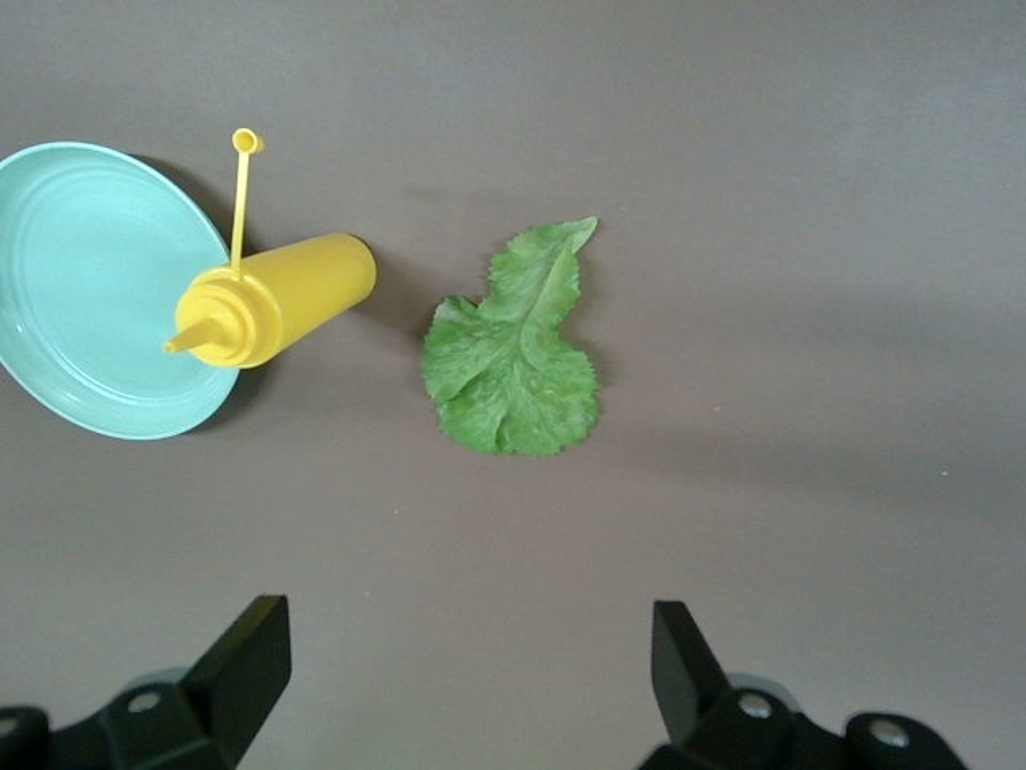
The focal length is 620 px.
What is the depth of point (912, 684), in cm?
46.7
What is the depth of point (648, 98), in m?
0.353
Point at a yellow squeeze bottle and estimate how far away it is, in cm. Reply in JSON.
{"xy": [250, 305], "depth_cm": 27.0}
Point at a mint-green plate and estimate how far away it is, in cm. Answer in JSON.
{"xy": [105, 241], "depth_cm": 41.5}
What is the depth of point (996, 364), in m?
0.380
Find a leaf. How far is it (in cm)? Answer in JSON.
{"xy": [510, 389], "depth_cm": 41.3}
